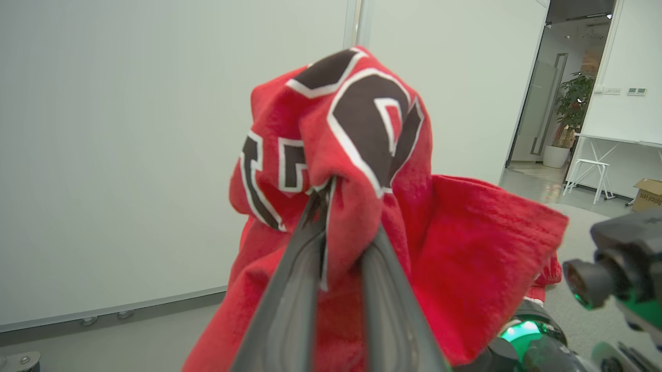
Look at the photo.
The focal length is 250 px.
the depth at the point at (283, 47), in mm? 657 mm
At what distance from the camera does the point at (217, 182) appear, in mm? 680 mm
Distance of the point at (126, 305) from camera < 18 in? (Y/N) N
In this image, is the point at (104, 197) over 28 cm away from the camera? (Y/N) Y
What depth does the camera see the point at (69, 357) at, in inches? 22.1 in
